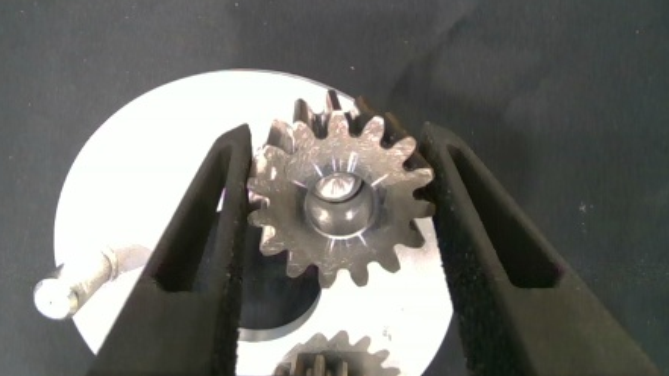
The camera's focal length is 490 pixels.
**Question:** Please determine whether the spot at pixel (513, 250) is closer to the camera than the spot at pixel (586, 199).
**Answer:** yes

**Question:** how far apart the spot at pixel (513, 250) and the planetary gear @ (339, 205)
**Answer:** 3.7 centimeters

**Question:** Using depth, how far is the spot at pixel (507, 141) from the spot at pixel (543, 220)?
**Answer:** 2.9 centimeters

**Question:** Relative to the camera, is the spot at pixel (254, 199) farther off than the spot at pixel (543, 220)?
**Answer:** no

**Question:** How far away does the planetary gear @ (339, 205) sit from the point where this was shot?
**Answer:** 11.2 centimeters

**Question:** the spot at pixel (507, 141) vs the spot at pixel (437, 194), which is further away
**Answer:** the spot at pixel (507, 141)

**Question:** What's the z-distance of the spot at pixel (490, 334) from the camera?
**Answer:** 8.2 centimeters

